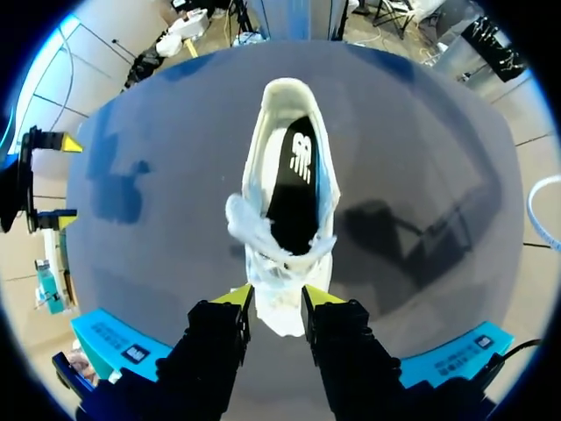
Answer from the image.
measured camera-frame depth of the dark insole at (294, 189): 0.211 m
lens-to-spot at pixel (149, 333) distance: 0.279 m
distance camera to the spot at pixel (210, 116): 0.266 m
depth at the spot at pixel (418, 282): 0.224 m
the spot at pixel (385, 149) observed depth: 0.235 m
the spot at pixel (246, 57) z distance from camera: 0.261 m
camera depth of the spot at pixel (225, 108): 0.263 m
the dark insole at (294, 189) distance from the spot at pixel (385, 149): 0.160 m
